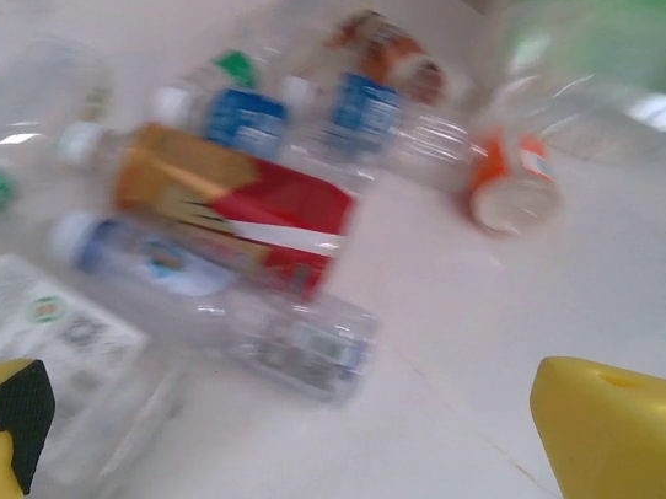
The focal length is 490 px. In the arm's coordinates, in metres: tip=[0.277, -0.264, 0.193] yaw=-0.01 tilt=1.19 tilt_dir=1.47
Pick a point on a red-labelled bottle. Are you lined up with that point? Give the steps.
Red-labelled bottle: pixel (258, 205)
Going straight down, the gripper lands: below the picture
Gap right in the picture ≈ 0.008 m
Gap up in the picture ≈ 0.141 m
Picture right, in the arm's axes = (cos(yaw), sin(yaw)) = (cos(-0.01), sin(-0.01)) = (1.000, -0.010)
Picture up, in the arm's axes = (-sin(yaw), cos(yaw)) = (0.010, 1.000)
Move = gap right · picture right + gap up · picture up = 0.008 · (1.000, -0.010) + 0.141 · (0.010, 1.000) = (0.009, 0.141) m
Target = tip + move = (0.277, -0.264) + (0.009, 0.141) = (0.286, -0.123) m
Length of the move = √(0.009² + 0.141²) = 0.141 m
Lined up (within 0.02 m)? 0.141 ≥ 0.02, so no
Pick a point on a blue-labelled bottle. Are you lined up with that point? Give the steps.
Blue-labelled bottle: pixel (197, 279)
Going straight down, the gripper lands: below the picture
Gap right in the picture ≈ -0.020 m
Gap up in the picture ≈ 0.129 m
Picture right, in the arm's axes = (cos(yaw), sin(yaw)) = (cos(-0.01), sin(-0.01)) = (1.000, -0.010)
Picture up, in the arm's axes = (-sin(yaw), cos(yaw)) = (0.010, 1.000)
Move = gap right · picture right + gap up · picture up = -0.020 · (1.000, -0.010) + 0.129 · (0.010, 1.000) = (-0.019, 0.129) m
Target = tip + move = (0.277, -0.264) + (-0.019, 0.129) = (0.258, -0.135) m
Length of the move = √((-0.019)² + 0.129²) = 0.130 m
Lined up (within 0.02 m)? 0.130 ≥ 0.02, so no
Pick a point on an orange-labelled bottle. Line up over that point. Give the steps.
Orange-labelled bottle: pixel (509, 172)
Going straight down, the gripper lands: below the picture
Gap right in the picture ≈ 0.186 m
Gap up in the picture ≈ 0.209 m
Picture right, in the arm's axes = (cos(yaw), sin(yaw)) = (cos(-0.01), sin(-0.01)) = (1.000, -0.010)
Picture up, in the arm's axes = (-sin(yaw), cos(yaw)) = (0.010, 1.000)
Move = gap right · picture right + gap up · picture up = 0.186 · (1.000, -0.010) + 0.209 · (0.010, 1.000) = (0.188, 0.207) m
Target = tip + move = (0.277, -0.264) + (0.188, 0.207) = (0.465, -0.057) m
Length of the move = √(0.188² + 0.207²) = 0.280 m
Lined up to begin with (within 0.02 m)? 0.280 ≥ 0.02, so no
